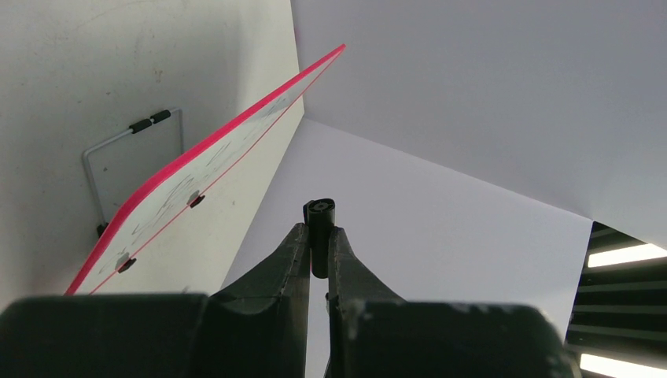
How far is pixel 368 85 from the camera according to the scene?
0.842 m

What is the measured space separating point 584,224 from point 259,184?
0.940m

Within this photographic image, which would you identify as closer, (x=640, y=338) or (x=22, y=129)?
(x=22, y=129)

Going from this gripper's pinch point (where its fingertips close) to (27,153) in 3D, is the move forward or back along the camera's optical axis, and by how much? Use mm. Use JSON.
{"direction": "forward", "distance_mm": 143}

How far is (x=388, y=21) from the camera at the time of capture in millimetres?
653

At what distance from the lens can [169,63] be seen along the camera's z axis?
0.421 meters

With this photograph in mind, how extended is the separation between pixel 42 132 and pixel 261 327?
14.19 inches

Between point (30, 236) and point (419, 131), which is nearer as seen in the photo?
point (30, 236)

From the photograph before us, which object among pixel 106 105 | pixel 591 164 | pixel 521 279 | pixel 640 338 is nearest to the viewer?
pixel 106 105

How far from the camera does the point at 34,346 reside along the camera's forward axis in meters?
0.031

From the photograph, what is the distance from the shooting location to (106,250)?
221 millimetres

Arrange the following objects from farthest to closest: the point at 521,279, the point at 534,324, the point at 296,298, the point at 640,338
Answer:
1. the point at 640,338
2. the point at 521,279
3. the point at 296,298
4. the point at 534,324

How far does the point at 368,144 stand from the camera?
3.558 feet

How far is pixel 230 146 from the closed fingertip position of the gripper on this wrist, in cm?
21.2

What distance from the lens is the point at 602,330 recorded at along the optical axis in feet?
7.579

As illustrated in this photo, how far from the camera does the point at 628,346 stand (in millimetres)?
2090

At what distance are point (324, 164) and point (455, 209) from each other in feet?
1.359

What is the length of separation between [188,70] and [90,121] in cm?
15.8

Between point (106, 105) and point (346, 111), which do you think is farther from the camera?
point (346, 111)

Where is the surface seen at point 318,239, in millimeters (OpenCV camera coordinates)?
(-5, 18, 134)

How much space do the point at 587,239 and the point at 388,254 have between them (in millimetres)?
577

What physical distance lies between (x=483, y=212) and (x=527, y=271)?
200 mm

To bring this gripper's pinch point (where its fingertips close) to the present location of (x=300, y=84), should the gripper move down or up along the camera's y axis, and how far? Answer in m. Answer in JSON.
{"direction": "up", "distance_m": 0.139}

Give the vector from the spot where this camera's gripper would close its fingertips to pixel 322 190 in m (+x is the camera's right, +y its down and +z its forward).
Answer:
(-0.021, -0.026, 0.878)

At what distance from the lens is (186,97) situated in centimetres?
47.7

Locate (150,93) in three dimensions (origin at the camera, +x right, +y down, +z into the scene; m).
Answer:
(-0.219, -0.121, 0.408)

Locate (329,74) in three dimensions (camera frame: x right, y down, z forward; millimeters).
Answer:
(-6, -301, 861)
